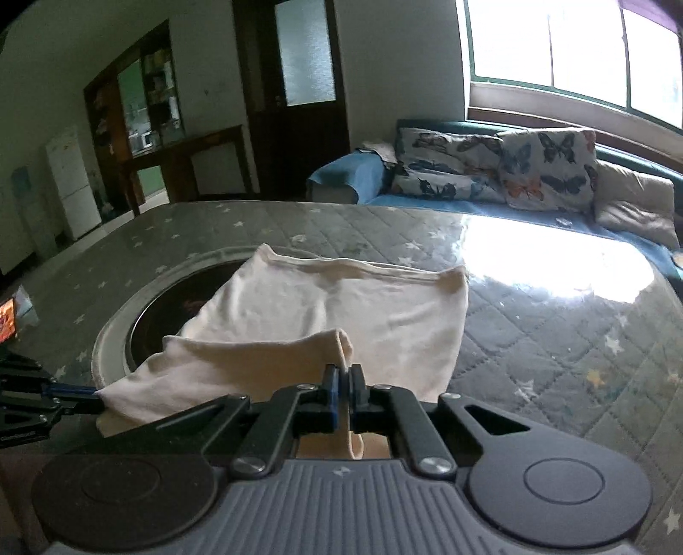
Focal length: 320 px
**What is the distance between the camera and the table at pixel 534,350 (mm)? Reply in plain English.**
Relative to the camera, the table at pixel 534,350 sits at a depth of 254 mm.

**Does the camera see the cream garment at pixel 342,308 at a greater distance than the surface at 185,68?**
nope

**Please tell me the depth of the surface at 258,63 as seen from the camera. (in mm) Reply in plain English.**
The range from the camera to the surface at 258,63 is 2035 mm.

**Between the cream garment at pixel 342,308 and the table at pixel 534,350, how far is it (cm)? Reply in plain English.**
A string stretched from the table at pixel 534,350 to the cream garment at pixel 342,308 would measure 19.8 cm.

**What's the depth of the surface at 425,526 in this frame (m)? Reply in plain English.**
The surface at 425,526 appears at a camera distance of 0.041 m.

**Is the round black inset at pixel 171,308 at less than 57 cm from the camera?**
yep

